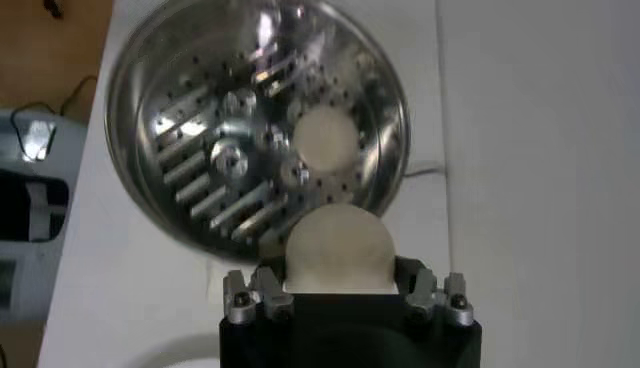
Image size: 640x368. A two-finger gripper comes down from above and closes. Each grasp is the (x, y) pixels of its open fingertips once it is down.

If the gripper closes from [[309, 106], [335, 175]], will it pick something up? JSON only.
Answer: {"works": true}

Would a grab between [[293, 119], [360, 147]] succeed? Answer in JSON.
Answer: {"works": true}

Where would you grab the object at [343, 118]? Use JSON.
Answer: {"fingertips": [[295, 118], [356, 165]]}

